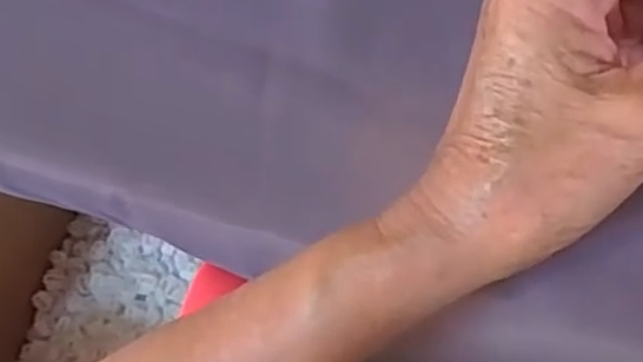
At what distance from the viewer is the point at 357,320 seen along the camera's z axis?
0.732 feet

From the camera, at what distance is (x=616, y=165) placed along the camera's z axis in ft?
0.64

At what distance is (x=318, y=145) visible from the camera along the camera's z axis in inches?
11.37

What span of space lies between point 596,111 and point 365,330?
9.4 cm

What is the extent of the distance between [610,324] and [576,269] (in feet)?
0.08

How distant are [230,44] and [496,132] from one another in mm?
133

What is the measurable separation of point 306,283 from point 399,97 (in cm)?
9.2

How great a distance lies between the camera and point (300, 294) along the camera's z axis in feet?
0.74

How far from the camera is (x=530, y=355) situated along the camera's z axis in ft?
0.82

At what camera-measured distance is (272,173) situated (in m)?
0.29

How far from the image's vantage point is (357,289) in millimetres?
220

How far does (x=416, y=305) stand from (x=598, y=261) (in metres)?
0.07

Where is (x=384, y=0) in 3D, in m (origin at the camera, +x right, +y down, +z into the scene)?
(0.025, -0.067, 0.290)

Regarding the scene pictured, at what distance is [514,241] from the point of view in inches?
8.03

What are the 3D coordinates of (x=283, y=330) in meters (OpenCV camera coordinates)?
(-0.011, 0.046, 0.228)

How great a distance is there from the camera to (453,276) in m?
0.21

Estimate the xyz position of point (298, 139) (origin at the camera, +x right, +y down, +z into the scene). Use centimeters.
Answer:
(-0.8, -1.5, 29.0)
